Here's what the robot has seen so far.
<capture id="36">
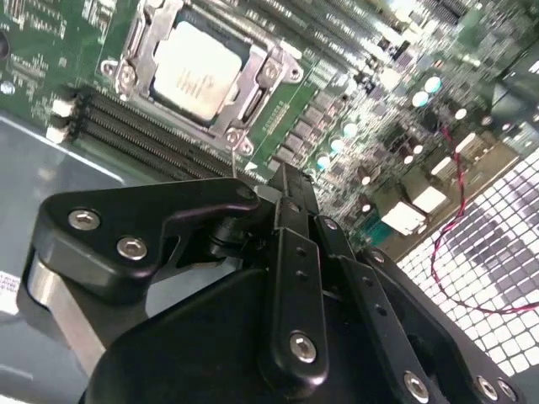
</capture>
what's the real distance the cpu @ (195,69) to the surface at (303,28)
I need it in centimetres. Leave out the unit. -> 6.3
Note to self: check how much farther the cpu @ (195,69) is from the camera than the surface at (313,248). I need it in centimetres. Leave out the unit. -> 9.1
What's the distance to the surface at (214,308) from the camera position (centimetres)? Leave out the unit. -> 7.1
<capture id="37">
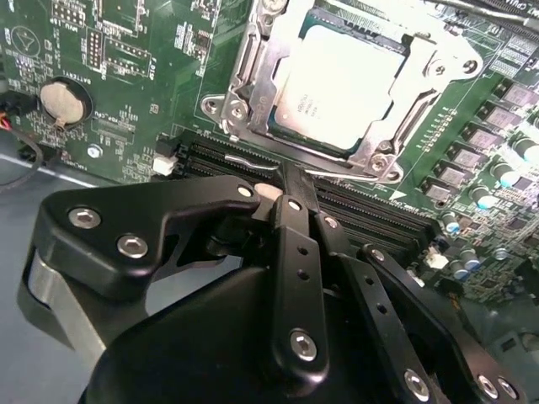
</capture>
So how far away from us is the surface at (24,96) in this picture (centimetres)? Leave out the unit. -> 16.0
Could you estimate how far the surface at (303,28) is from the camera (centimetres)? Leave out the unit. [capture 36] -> 17.7
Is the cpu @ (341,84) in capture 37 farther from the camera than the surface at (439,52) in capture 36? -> Nope
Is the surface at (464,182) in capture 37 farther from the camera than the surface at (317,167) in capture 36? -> Nope
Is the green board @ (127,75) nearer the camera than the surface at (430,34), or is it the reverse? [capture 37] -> surface at (430,34)
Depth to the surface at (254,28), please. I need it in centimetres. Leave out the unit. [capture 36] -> 17.9
